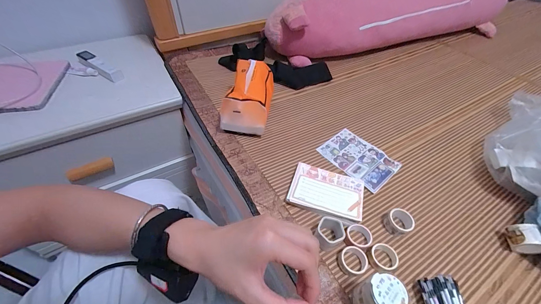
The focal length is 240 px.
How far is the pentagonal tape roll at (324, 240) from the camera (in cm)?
35.1
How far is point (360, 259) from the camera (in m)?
0.329
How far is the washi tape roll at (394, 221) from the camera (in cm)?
37.7
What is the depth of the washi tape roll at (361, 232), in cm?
36.0
